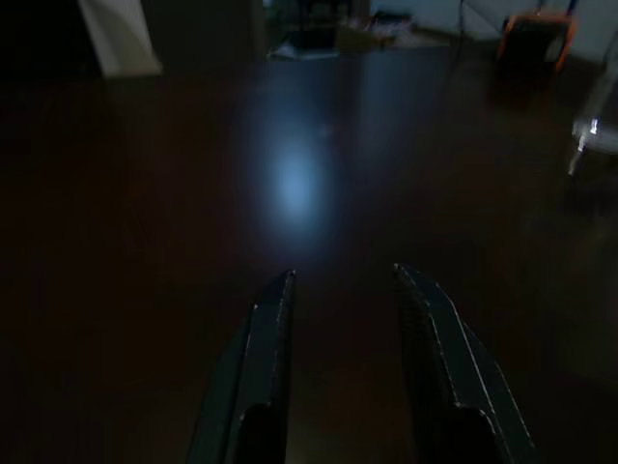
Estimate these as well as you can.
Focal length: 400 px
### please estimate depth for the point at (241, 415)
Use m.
~0.064 m

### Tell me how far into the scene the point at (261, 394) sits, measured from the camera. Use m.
~0.067 m

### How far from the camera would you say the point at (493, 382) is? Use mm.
~69 mm

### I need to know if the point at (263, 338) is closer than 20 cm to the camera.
yes

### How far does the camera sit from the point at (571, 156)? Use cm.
~37.3 cm

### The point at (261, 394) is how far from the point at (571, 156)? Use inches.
~16.2 in

